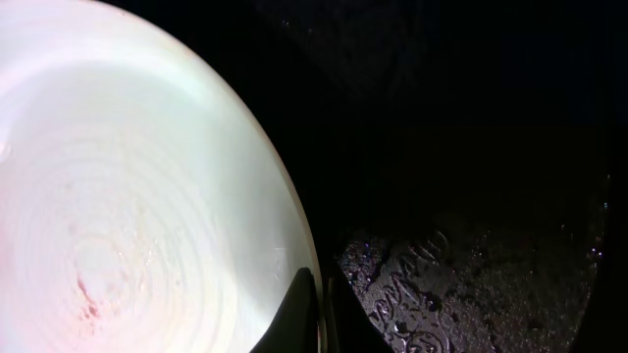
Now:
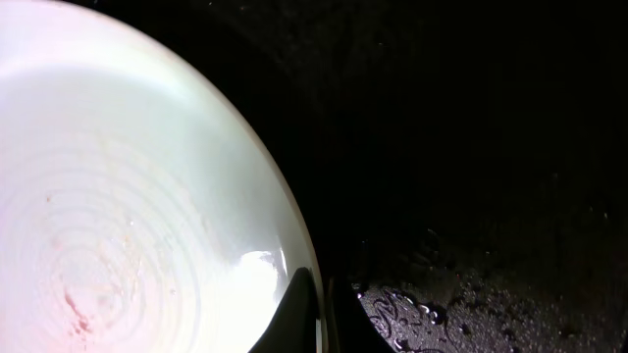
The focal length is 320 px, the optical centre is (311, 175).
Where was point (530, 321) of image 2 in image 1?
[506, 314]
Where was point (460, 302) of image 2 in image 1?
[453, 294]
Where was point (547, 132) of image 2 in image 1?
[536, 164]
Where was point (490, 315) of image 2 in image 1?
[475, 306]
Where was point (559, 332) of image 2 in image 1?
[528, 325]
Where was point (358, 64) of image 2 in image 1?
[398, 90]
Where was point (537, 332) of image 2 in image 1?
[510, 324]
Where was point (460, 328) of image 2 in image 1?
[451, 316]
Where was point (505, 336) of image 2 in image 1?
[486, 325]
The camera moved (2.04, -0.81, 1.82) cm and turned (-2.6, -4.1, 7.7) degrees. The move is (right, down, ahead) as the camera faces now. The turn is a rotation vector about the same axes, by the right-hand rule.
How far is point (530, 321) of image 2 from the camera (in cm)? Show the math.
In image 1: (506, 314)
Lens distortion: small
Without the rotation = (506, 314) rotated by (2.6, 4.1, -7.7) degrees = (552, 274)
Shift in y = 274 − 321 = -47 px
Pixels from centre = 274 − 175 = 99 px
Depth = (focal length × move down − pixels from centre × move ahead) ÷ shift = (320 × (-0.81) − 99 × 1.82) ÷ (-47) = (-259.2 − 180.18) ÷ (-47) = -439.38 ÷ (-47) = 9.3 cm
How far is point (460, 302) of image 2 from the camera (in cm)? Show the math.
In image 1: (453, 294)
Lens distortion: small
Without the rotation = (453, 294) rotated by (2.6, 4.1, -7.7) degrees = (493, 260)
Shift in y = 260 − 302 = -42 px
Pixels from centre = 260 − 175 = 85 px
Depth = (focal length × move down − pixels from centre × move ahead) ÷ shift = (320 × (-0.81) − 85 × 1.82) ÷ (-42) = (-259.2 − 154.7) ÷ (-42) = -413.9 ÷ (-42) = 9.9 cm
